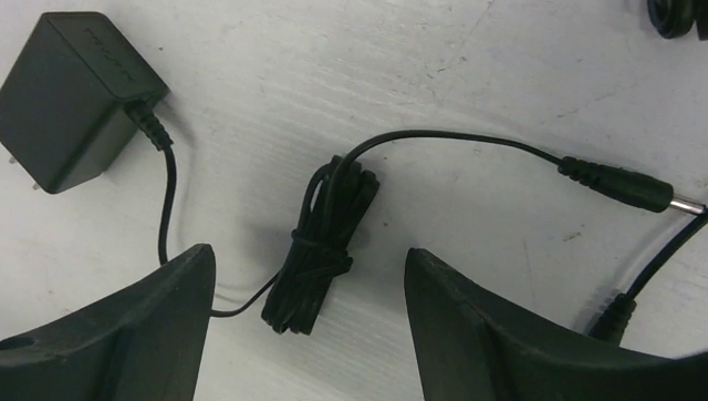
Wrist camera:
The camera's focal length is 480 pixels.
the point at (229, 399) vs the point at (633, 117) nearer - the point at (633, 117)
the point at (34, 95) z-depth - 139 mm
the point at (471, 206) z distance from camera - 143 mm
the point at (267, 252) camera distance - 168 mm
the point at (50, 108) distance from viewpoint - 140 mm
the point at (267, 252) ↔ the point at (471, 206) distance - 71 mm
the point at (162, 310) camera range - 95 mm
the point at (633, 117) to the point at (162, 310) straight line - 120 mm
